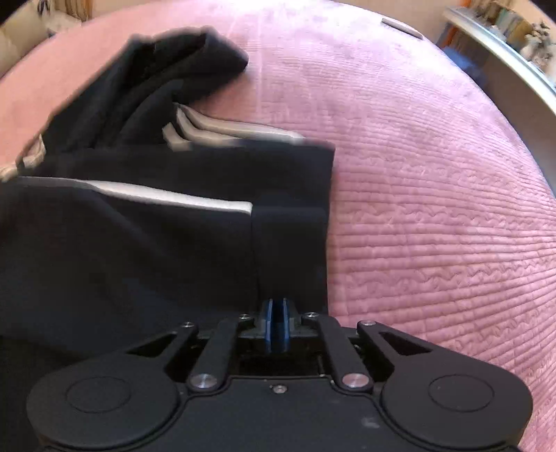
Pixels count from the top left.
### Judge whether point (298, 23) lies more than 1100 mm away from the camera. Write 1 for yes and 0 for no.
0

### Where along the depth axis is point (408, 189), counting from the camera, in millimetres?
Looks like 254 mm.

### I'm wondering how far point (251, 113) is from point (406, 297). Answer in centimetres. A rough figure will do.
Around 26 cm, point to point.

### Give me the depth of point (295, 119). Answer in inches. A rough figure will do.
Looks like 11 in.

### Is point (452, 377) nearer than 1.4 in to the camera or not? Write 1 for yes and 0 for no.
0

